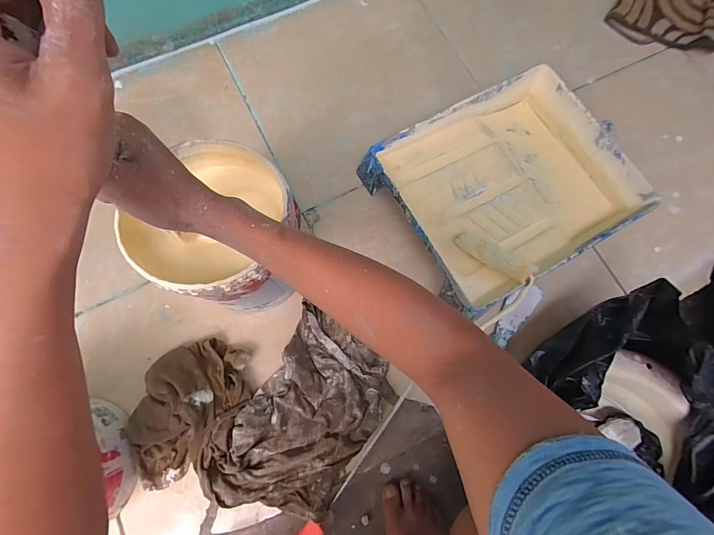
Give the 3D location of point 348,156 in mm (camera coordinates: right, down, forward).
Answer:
(-15, -195, 600)

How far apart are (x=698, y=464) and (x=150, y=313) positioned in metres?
0.784

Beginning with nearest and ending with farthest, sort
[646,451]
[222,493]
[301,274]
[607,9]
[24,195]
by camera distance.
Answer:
[24,195] → [301,274] → [222,493] → [646,451] → [607,9]

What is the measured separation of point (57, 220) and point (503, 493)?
0.820 ft

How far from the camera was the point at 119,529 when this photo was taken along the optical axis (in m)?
0.446

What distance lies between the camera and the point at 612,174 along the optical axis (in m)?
0.530

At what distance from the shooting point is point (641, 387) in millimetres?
488

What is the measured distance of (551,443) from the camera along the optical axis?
18.4cm

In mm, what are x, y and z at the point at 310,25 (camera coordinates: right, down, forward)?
(-89, -468, 660)

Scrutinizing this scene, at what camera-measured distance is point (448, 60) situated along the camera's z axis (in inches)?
25.64

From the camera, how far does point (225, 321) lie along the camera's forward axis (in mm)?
517

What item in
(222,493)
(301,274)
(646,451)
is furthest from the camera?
(646,451)

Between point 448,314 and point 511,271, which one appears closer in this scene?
point 448,314

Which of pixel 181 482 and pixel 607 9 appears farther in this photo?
pixel 607 9

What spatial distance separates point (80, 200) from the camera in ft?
0.505

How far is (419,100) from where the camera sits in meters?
0.629

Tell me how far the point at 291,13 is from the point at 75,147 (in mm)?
698

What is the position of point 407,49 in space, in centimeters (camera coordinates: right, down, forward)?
(9.6, -41.9, 65.7)

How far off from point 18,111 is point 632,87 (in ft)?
2.794

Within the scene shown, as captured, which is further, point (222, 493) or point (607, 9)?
point (607, 9)

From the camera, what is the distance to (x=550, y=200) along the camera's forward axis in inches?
21.59

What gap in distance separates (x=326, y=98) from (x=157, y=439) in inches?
23.82

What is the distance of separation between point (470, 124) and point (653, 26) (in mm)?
447
